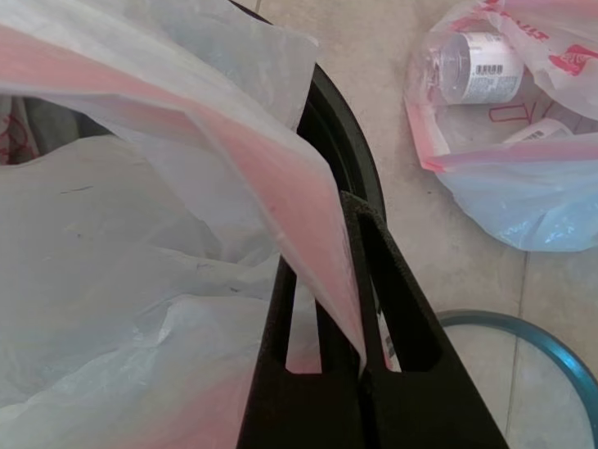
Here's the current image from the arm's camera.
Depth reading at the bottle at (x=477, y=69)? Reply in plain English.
Along the camera's viewing axis, the bottle at (x=477, y=69) is 18 inches out.
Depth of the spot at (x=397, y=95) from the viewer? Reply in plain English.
The distance from the camera to the spot at (x=397, y=95) is 20 inches.
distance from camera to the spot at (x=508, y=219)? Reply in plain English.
The depth of the spot at (x=508, y=219) is 17 inches.
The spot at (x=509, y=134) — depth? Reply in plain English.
From the viewpoint of this photo, the spot at (x=509, y=134) is 19 inches away.
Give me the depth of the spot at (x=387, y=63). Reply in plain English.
Measured from the camera, the spot at (x=387, y=63) is 20 inches away.
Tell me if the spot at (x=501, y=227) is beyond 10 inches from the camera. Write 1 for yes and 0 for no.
1
